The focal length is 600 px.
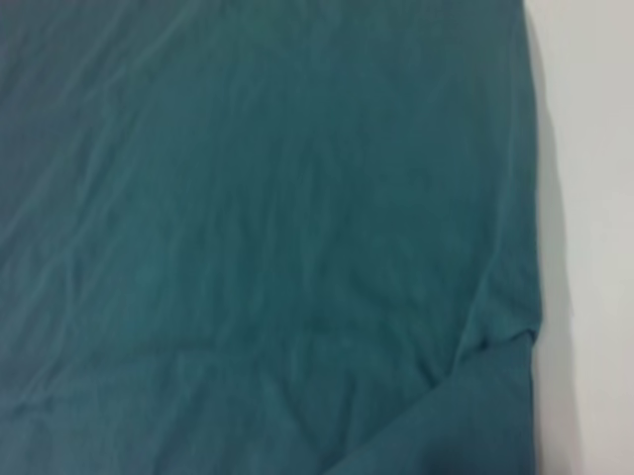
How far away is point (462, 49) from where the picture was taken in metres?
0.29

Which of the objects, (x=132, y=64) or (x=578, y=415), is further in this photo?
(x=132, y=64)

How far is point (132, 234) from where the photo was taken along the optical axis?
332mm

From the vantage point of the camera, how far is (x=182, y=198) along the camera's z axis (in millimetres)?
328

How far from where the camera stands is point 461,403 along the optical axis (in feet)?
0.71

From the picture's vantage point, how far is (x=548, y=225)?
0.776 feet

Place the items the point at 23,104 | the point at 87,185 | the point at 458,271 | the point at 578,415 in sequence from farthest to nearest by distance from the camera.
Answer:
the point at 23,104
the point at 87,185
the point at 458,271
the point at 578,415

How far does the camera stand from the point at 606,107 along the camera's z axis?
9.72 inches

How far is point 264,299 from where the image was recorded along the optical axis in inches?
10.85

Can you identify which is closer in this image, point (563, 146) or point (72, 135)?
point (563, 146)

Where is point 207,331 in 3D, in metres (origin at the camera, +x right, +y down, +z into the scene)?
(-0.054, 0.043, 0.281)

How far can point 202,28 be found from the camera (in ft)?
1.27

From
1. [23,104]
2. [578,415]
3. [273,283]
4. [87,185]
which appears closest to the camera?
[578,415]

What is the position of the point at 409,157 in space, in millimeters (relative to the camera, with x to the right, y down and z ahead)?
(40, -38, 277)

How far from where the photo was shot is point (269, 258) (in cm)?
28.5

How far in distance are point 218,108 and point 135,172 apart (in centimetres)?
6.2

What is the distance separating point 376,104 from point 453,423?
0.16 meters

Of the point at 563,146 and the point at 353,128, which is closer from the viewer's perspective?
the point at 563,146

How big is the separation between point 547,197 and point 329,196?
0.10 m

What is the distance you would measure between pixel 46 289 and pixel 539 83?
0.28 m

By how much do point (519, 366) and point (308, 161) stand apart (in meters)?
0.14

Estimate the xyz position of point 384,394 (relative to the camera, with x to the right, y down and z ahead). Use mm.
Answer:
(24, 60, 232)

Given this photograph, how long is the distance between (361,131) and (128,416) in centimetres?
17.5
